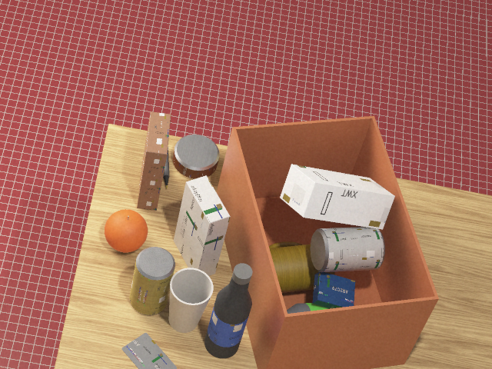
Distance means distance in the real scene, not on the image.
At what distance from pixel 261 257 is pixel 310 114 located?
1.558 meters

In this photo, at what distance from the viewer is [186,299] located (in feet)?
7.608

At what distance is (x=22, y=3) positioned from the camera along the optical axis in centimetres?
379.3

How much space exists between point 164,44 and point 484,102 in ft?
3.046

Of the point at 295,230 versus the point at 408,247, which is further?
the point at 295,230

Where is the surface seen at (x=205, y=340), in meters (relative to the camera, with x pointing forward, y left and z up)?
(2.295, 0.069, -0.267)

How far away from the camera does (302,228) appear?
2479 mm

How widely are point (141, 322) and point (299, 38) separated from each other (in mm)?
1742

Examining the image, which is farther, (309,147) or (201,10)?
(201,10)

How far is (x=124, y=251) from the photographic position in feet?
7.751

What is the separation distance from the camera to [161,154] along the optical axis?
2.320 metres

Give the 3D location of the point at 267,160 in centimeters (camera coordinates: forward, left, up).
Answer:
(240.9, -3.9, 4.3)

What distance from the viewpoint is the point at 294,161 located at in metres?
2.430

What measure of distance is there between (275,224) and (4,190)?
3.763 feet

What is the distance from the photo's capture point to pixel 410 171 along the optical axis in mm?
3661

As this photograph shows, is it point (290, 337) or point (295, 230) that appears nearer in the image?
point (290, 337)

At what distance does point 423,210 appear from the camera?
8.380 feet
